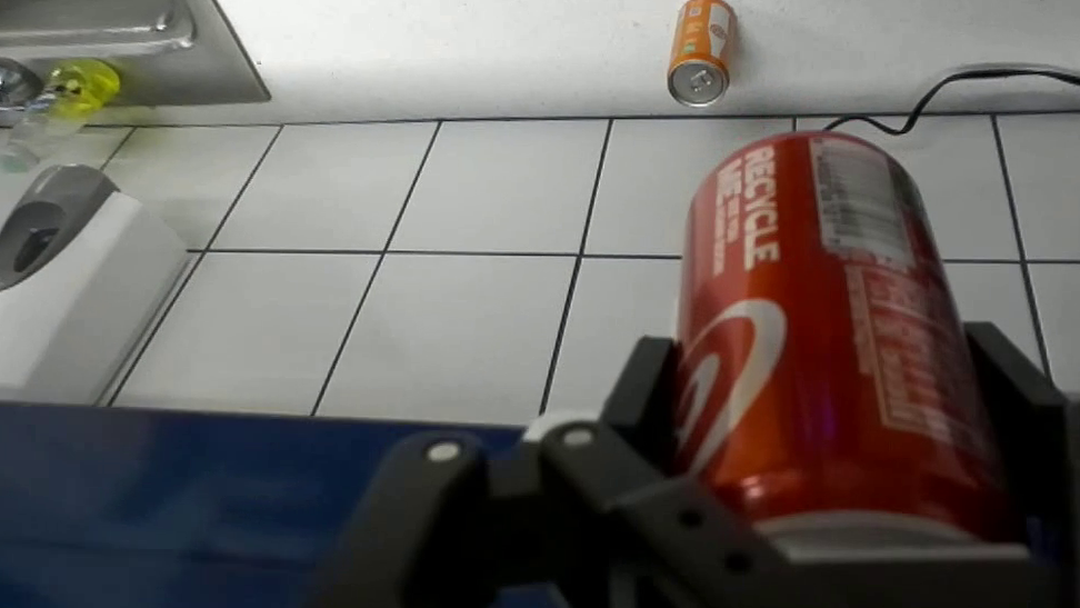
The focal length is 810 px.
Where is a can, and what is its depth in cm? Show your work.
Location: (700, 78)
Edges: (672, 48), (726, 53)
Apparent size = √((726 − 672)² + (53 − 48)²) = 54 px
Real size ≈ 5.0 cm
Depth = focal length × real size ÷ apparent size = 810 × 5.0 ÷ 54 = 75.0 cm
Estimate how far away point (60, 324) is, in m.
0.70
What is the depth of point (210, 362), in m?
0.75
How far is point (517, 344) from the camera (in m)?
0.72
